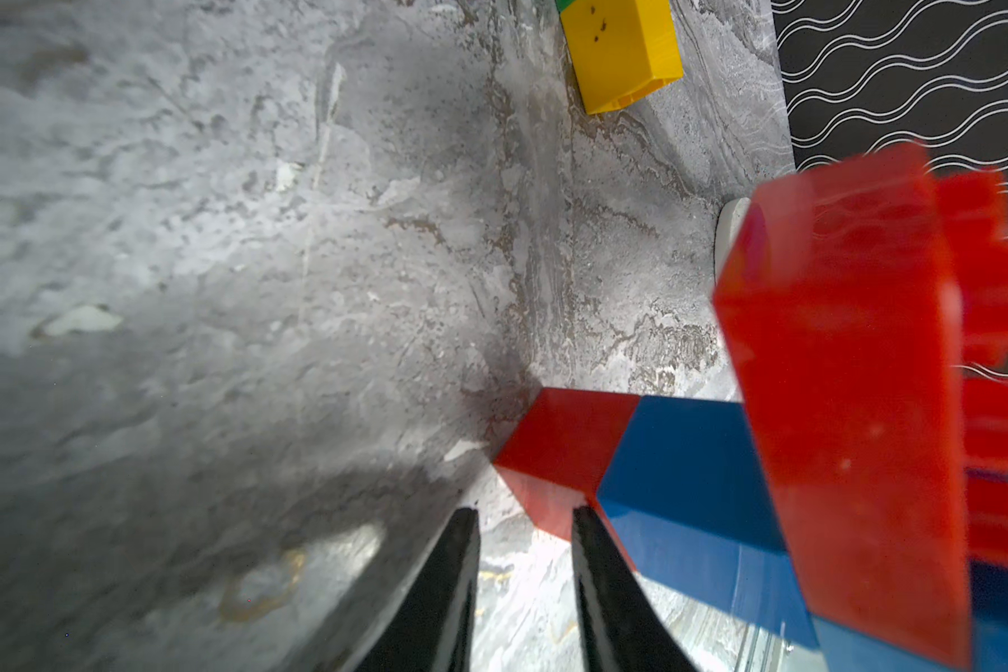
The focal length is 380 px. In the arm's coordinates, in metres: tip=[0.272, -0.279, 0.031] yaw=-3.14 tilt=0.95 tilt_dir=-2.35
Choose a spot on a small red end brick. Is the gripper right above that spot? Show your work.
Small red end brick: at (559, 443)
Going straight down, the gripper lands at: (477, 509)
Gap right in the image ~ 0.014 m
Gap up in the image ~ 0.018 m
Image right, in the arm's axes = (cos(yaw), sin(yaw)) = (cos(-3.14), sin(-3.14)) = (-1.000, -0.002)
Image up, in the arm's axes = (-sin(yaw), cos(yaw)) = (0.002, -1.000)
Move = gap right * image right + gap up * image up = 0.014 * (-1.000, -0.002) + 0.018 * (0.002, -1.000) = (-0.014, -0.018) m
Goal = tip + move = (0.272, -0.279) + (-0.014, -0.018) = (0.258, -0.297) m
Length of the move = sqrt((-0.014)**2 + (-0.018)**2) = 0.023 m
Lined up (within 0.02 m)? 0.023 >= 0.02, so no
